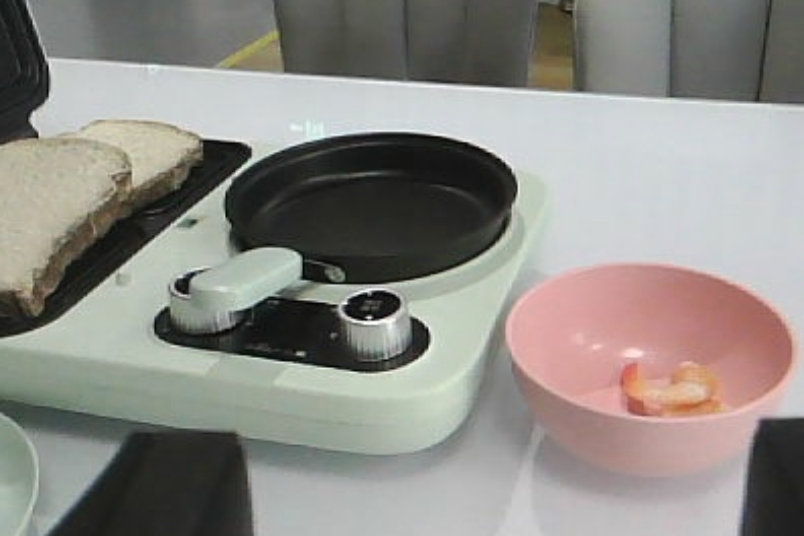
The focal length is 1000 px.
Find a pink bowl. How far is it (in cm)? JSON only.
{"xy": [593, 319], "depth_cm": 51.2}
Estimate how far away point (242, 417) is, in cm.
44.7
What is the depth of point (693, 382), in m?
0.48
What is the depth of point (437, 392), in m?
0.43
